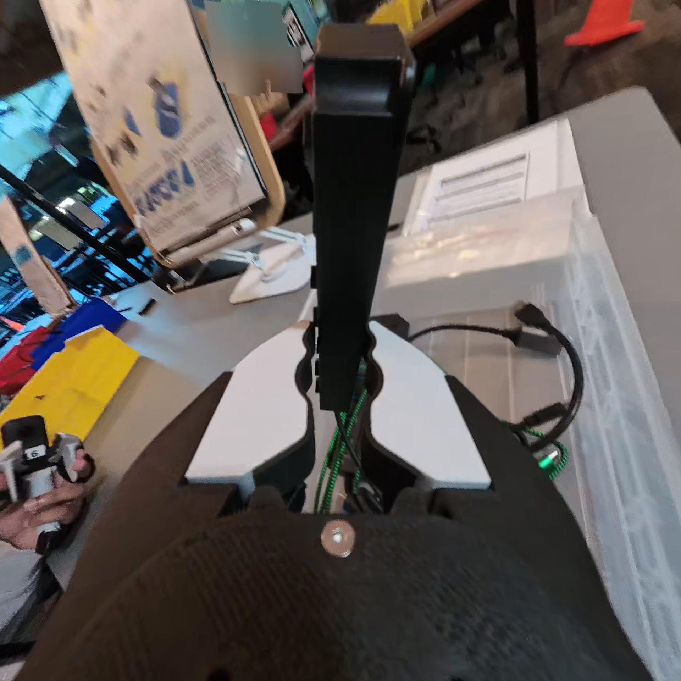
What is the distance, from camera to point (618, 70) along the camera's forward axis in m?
1.619

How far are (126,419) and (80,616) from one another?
0.631 m

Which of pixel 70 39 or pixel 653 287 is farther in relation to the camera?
pixel 70 39

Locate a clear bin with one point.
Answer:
[604,405]

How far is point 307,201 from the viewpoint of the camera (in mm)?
2675

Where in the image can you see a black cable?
(578,378)

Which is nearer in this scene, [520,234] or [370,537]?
[370,537]

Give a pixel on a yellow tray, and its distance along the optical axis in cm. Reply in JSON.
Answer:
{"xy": [70, 379], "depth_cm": 56.4}

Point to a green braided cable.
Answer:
[552,457]

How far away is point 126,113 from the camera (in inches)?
16.02

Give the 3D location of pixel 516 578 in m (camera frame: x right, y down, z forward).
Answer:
(0.028, 0.038, 0.046)

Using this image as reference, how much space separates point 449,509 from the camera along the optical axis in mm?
60

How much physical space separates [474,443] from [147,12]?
1.793 ft

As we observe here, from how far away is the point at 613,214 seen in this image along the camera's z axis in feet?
0.918

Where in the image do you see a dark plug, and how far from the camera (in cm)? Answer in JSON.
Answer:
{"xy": [530, 317], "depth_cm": 24.3}

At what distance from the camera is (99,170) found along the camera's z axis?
229.2 cm

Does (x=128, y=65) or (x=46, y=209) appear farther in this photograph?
(x=46, y=209)

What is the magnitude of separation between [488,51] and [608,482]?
3.932 metres

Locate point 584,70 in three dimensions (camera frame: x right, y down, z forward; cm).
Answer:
(153.5, -169.8, 179.6)

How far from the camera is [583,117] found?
0.390 meters

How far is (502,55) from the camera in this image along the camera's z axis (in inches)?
101.28

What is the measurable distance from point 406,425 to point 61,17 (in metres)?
0.723

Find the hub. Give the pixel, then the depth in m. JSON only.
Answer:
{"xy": [353, 221], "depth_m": 0.077}
